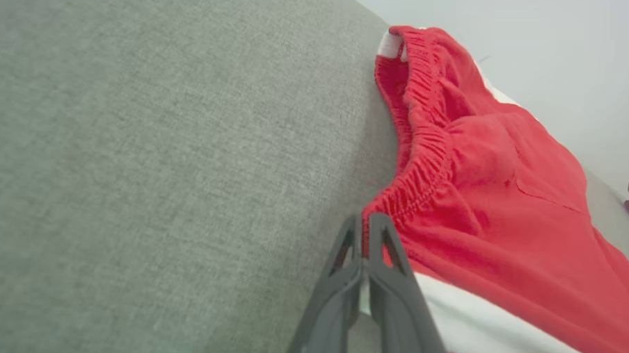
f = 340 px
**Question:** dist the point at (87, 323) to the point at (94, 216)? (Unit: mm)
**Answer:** 33 mm.

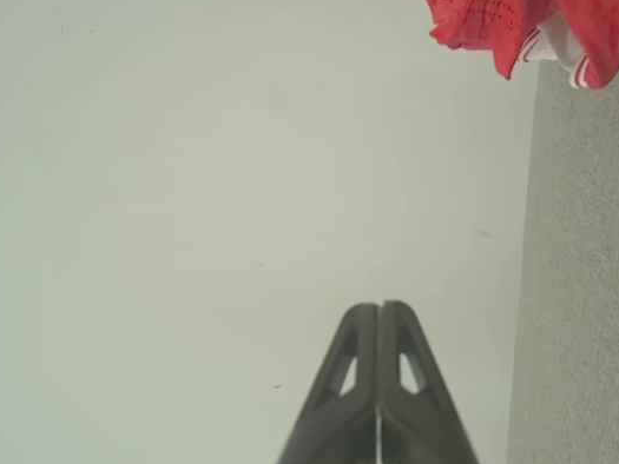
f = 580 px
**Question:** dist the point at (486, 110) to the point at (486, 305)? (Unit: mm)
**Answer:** 213 mm.

